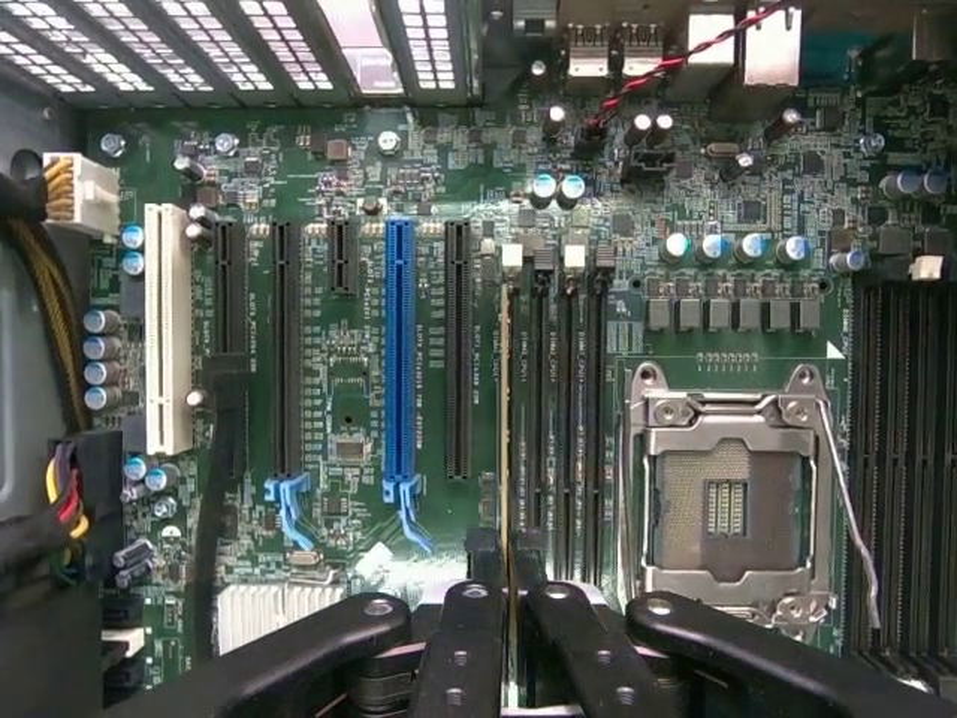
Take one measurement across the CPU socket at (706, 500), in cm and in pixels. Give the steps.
Real span ≈ 7.0 cm
Opposite edges: (635, 502), (834, 499)
Span in the image = sqrt((834 - 635)^2 + (502 - 499)^2) = 199 px
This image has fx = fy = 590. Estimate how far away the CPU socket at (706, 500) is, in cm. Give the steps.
Depth = focal length * real span / span in the image = 590 * 7.0 / 199 = 20.8 cm
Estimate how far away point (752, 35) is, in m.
0.177
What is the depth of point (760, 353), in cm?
20.9
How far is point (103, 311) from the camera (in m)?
0.207
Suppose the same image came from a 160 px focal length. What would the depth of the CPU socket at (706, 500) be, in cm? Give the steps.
Depth = focal length * real span / span in the image = 160 * 7.0 / 199 = 5.6 cm
